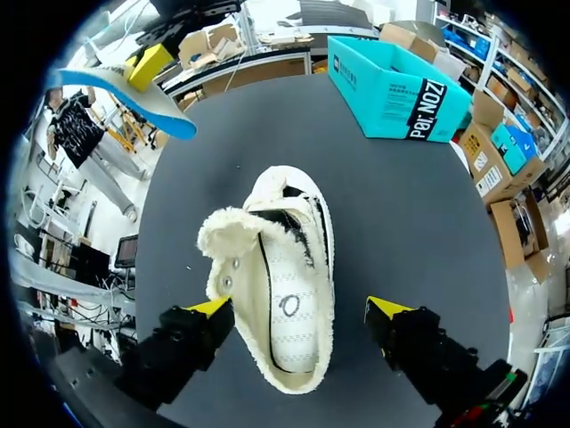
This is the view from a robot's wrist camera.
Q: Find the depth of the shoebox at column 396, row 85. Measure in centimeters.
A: 18.8 centimeters.
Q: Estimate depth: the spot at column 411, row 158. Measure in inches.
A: 11.0 inches.
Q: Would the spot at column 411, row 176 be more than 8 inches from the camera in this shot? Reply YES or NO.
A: YES.
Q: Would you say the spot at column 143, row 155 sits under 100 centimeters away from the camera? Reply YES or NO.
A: NO.
